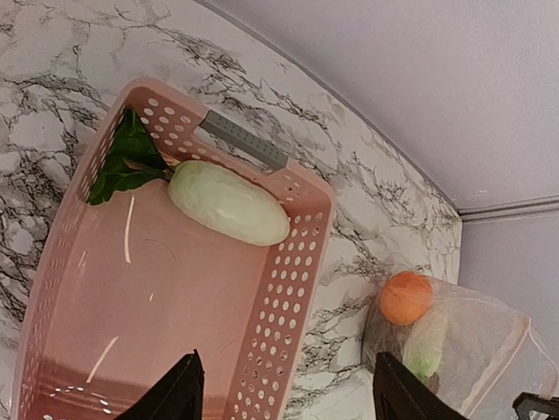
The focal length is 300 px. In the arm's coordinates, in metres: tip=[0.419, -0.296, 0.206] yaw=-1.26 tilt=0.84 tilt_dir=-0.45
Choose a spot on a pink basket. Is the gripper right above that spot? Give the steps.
Pink basket: pixel (138, 286)
Spot straight below the gripper: (159, 300)
Gap right in the image ≈ -0.019 m
Gap up in the image ≈ 0.012 m
Image right, in the arm's axes = (cos(yaw), sin(yaw)) = (cos(-1.26), sin(-1.26)) = (0.306, -0.952)
Image up, in the arm's axes = (-sin(yaw), cos(yaw)) = (0.952, 0.306)
Move = gap right * image right + gap up * image up = -0.019 * (0.306, -0.952) + 0.012 * (0.952, 0.306) = (0.006, 0.022) m
New position = tip + move = (0.419, -0.296) + (0.006, 0.022) = (0.425, -0.274) m
Length of the move = sqrt(0.006^2 + 0.022^2) = 0.023 m
Lined up (within 0.02 m)? 0.023 >= 0.02, so no
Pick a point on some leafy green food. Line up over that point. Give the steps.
Leafy green food: pixel (134, 162)
Spot straight below the gripper: (159, 300)
Gap right in the image ≈ -0.027 m
Gap up in the image ≈ 0.124 m
Image right, in the arm's axes = (cos(yaw), sin(yaw)) = (cos(-1.26), sin(-1.26)) = (0.306, -0.952)
Image up, in the arm's axes = (-sin(yaw), cos(yaw)) = (0.952, 0.306)
Move = gap right * image right + gap up * image up = -0.027 * (0.306, -0.952) + 0.124 * (0.952, 0.306) = (0.110, 0.064) m
New position = tip + move = (0.419, -0.296) + (0.110, 0.064) = (0.529, -0.232) m
Length of the move = sqrt(0.110^2 + 0.064^2) = 0.127 m
Lined up to begin with (within 0.02 m)? 0.127 >= 0.02, so no
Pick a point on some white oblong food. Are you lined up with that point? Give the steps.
White oblong food: pixel (210, 192)
Spot straight below the gripper: (159, 300)
Gap right in the image ≈ 0.036 m
Gap up in the image ≈ 0.095 m
Image right, in the arm's axes = (cos(yaw), sin(yaw)) = (cos(-1.26), sin(-1.26)) = (0.306, -0.952)
Image up, in the arm's axes = (-sin(yaw), cos(yaw)) = (0.952, 0.306)
Move = gap right * image right + gap up * image up = 0.036 * (0.306, -0.952) + 0.095 * (0.952, 0.306) = (0.101, -0.005) m
New position = tip + move = (0.419, -0.296) + (0.101, -0.005) = (0.520, -0.301) m
Length of the move = sqrt(0.101^2 + (-0.005)^2) = 0.101 m
Lined up (within 0.02 m)? 0.101 >= 0.02, so no
